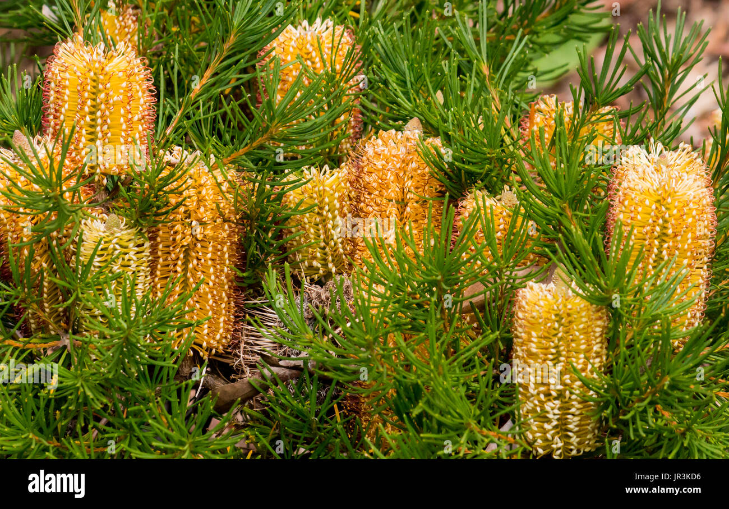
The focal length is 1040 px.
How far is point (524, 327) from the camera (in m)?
0.664
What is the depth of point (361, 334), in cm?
65.5
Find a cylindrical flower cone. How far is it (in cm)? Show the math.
Pixel: (199, 251)
Endpoints: (191, 155), (207, 354)
Span in the image = sqrt((207 - 191)^2 + (354 - 155)^2) = 200 px
Actual span ≈ 14.0 cm
Depth = focal length * actual span / span in the image = 1040 * 14.0 / 200 = 72.8 cm
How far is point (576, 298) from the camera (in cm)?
65.8
